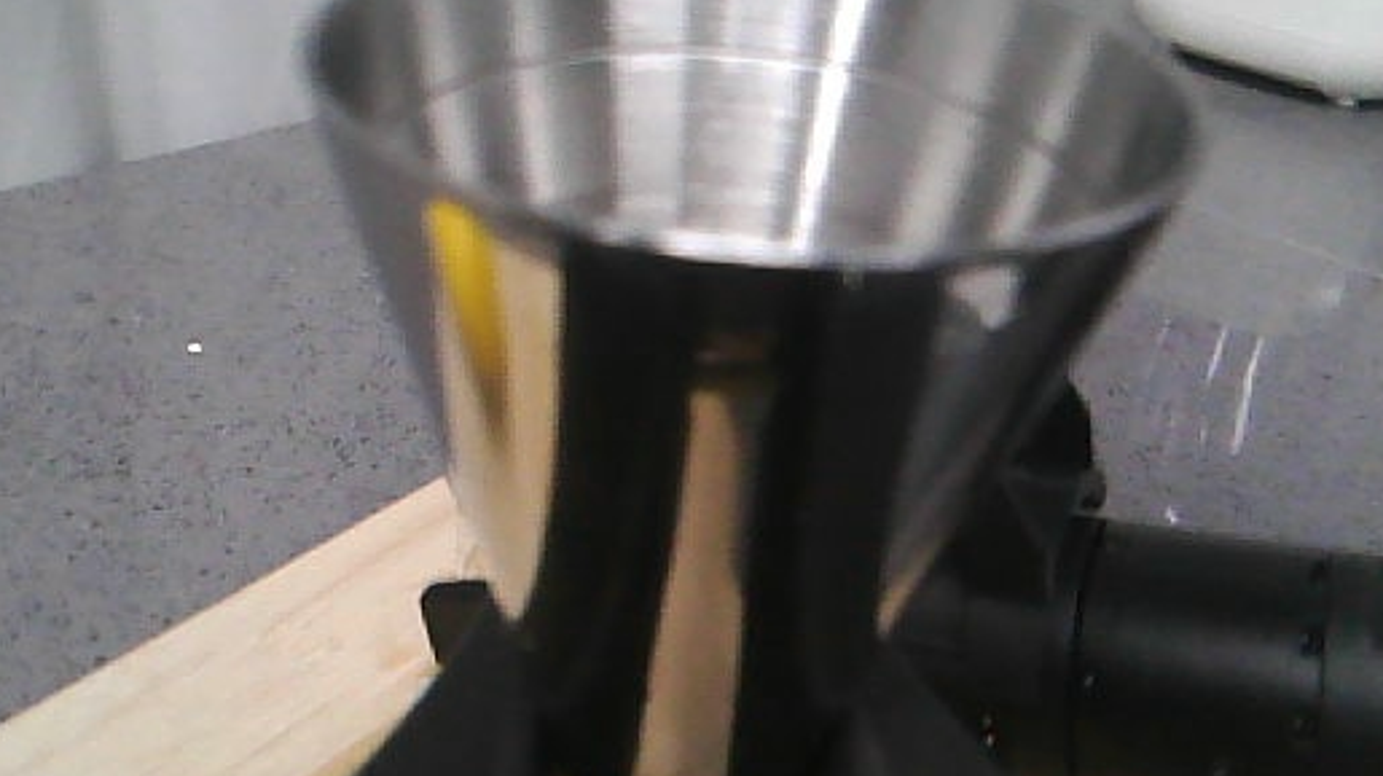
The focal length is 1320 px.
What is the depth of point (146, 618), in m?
0.369
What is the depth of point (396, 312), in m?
0.071
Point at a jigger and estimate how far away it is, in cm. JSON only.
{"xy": [750, 218], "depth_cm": 10.7}
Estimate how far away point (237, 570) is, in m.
0.388
